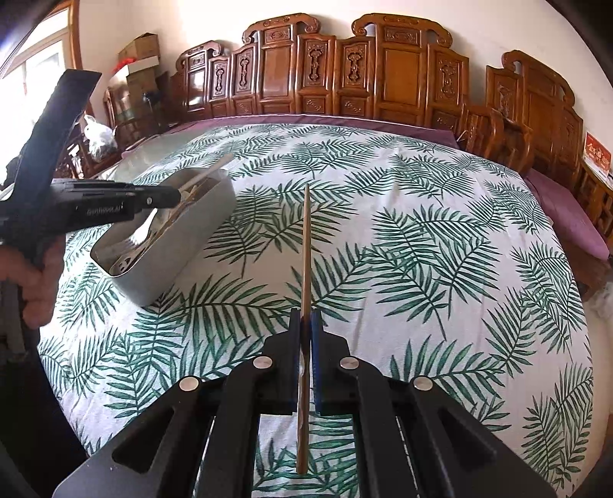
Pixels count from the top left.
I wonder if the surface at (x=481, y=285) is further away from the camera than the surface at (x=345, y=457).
yes
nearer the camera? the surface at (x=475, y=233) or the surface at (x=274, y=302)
the surface at (x=274, y=302)
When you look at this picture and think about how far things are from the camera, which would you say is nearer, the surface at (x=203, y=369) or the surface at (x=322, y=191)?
the surface at (x=203, y=369)
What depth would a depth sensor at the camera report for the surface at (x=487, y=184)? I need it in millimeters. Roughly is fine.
352 mm
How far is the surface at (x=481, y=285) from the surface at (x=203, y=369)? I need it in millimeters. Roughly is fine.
286 mm
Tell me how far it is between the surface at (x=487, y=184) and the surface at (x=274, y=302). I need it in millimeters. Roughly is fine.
458 mm
